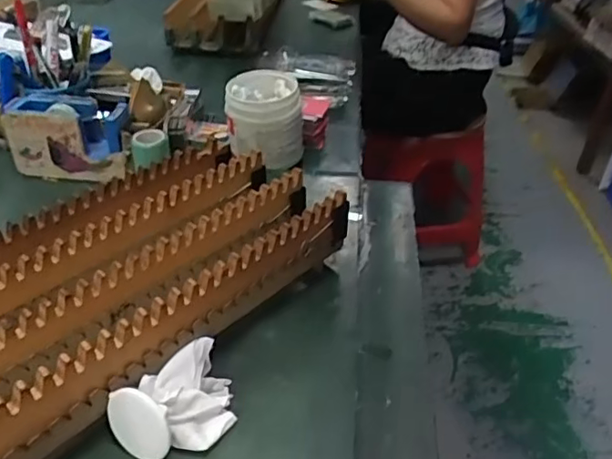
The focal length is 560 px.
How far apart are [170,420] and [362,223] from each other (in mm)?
312

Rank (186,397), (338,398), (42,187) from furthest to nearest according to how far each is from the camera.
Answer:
(42,187) → (338,398) → (186,397)

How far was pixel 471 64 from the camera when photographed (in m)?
1.362

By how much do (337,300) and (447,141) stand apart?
43.27 inches

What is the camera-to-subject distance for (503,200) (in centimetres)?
203.7

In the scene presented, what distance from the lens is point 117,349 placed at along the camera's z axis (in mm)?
372

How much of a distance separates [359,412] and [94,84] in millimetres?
559

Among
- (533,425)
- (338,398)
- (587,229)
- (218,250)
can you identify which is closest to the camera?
(338,398)

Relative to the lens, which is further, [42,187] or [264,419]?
[42,187]

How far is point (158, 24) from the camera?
1075mm

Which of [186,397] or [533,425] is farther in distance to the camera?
[533,425]

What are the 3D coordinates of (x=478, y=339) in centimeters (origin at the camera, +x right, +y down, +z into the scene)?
(46.0, 29.3, 148.6)

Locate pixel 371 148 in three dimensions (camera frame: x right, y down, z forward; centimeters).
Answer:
(16.8, -20.8, 143.5)

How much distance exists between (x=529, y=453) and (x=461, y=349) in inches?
11.97

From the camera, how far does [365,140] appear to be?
1.396 metres

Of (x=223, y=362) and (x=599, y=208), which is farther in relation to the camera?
(x=599, y=208)

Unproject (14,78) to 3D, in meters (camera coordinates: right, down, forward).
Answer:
(-0.359, -0.185, 0.685)

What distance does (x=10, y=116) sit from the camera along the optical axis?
62.0cm

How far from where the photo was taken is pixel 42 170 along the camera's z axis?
2.138ft

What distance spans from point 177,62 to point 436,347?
0.945 metres

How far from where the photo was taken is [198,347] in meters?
0.422

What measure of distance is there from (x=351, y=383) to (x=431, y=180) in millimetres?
1188

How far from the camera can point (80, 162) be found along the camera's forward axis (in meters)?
0.641
